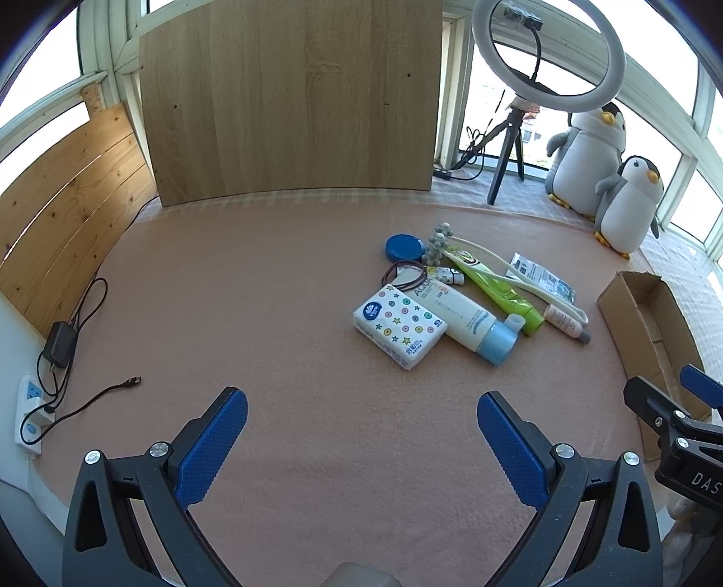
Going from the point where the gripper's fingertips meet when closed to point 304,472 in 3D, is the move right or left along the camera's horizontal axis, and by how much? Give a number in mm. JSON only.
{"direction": "left", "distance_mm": 48}

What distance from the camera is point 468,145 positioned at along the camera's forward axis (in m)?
0.479

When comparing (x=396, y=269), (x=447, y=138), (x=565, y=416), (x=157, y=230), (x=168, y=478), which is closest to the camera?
(x=168, y=478)

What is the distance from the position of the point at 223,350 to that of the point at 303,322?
0.304ft

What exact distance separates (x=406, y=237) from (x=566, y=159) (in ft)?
1.430

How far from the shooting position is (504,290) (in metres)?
0.300

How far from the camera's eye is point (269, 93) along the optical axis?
1.092 ft

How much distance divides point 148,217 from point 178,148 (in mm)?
167

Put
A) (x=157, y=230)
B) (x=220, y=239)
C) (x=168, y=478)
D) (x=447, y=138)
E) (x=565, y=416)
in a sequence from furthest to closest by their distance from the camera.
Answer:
(x=447, y=138)
(x=157, y=230)
(x=220, y=239)
(x=565, y=416)
(x=168, y=478)

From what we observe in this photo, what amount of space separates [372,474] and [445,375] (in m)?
0.114

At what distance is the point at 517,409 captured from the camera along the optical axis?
227 millimetres

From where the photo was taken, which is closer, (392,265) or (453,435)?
(453,435)

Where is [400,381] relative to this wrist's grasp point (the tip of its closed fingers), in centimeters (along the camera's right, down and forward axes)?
(3.5, 3.3, 11.9)

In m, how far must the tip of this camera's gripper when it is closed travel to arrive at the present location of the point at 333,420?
0.119

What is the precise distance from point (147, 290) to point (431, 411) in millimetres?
406

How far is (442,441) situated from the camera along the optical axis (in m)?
0.215

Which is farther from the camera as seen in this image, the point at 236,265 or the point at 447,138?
the point at 447,138

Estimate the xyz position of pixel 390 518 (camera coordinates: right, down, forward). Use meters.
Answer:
(0.022, 0.168, 0.175)

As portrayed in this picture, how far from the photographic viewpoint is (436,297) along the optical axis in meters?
0.275

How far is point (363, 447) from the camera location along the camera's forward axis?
21.4 centimetres

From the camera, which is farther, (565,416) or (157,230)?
(157,230)

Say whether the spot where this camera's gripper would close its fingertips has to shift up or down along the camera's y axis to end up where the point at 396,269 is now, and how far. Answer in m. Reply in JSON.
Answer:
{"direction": "up", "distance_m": 0.080}

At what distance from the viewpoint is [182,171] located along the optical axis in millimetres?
411

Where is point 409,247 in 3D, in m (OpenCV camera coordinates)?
(0.058, -0.076, 0.342)

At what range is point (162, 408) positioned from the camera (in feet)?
0.727

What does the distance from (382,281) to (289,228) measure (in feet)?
0.559

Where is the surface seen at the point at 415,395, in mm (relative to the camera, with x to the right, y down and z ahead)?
(48, 80, 242)
